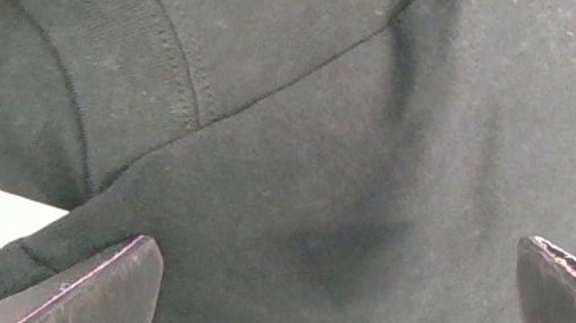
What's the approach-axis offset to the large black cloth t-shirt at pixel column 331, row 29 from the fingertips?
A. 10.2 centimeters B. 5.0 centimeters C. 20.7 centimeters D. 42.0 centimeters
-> B
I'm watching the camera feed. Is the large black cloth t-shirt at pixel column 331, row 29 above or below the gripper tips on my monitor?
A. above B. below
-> A
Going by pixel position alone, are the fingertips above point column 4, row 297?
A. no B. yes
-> B
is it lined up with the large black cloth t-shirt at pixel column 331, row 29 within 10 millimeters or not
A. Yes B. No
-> B
